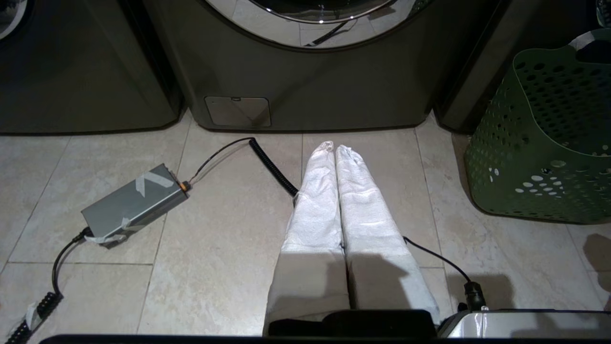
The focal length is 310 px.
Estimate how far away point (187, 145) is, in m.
0.87
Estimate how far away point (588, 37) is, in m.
0.60
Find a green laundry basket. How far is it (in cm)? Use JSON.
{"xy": [544, 143], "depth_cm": 52.2}
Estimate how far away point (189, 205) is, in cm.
78.2
